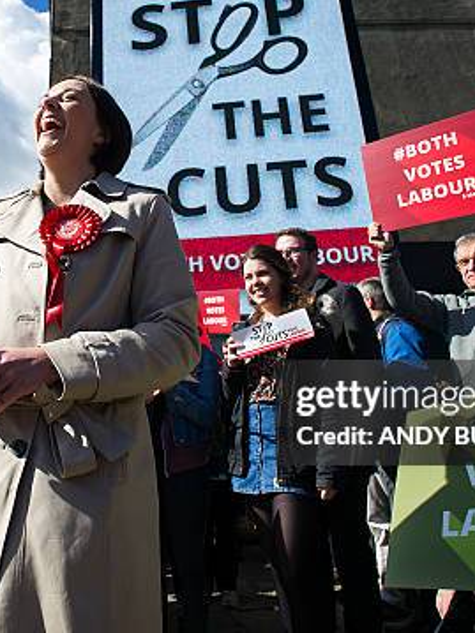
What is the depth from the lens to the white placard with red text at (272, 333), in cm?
270.7
